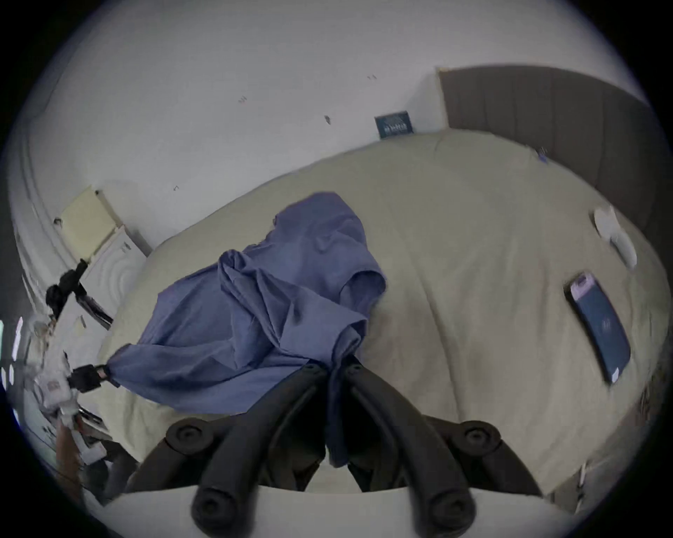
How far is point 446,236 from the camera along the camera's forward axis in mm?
263

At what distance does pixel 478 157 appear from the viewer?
382 millimetres

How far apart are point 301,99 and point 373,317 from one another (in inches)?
39.37

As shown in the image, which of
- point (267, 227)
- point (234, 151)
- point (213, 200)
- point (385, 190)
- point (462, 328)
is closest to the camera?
point (462, 328)

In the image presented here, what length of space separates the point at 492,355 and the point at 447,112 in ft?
3.437

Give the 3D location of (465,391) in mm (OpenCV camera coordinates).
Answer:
(118, 111, 135)

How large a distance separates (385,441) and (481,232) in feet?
0.986

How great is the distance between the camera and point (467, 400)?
0.422ft

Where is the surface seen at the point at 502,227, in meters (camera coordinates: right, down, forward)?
(0.252, -0.065, 0.230)

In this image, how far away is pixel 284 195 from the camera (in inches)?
25.24

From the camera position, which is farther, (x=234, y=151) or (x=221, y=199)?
(x=221, y=199)

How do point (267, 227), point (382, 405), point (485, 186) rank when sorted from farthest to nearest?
point (267, 227)
point (485, 186)
point (382, 405)

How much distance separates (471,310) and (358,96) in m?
1.012

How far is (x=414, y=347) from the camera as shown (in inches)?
7.26

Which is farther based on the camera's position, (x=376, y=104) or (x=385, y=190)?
(x=376, y=104)

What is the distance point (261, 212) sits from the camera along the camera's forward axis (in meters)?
0.600

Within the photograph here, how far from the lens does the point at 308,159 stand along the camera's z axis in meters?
0.916

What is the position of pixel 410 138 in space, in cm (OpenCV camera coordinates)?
(31.5, -55.9, 69.2)

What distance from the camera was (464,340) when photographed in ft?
0.546

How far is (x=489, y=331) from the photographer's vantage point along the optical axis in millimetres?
160

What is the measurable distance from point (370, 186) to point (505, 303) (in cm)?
38.5

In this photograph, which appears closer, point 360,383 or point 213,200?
point 360,383

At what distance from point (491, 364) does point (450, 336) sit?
54 millimetres
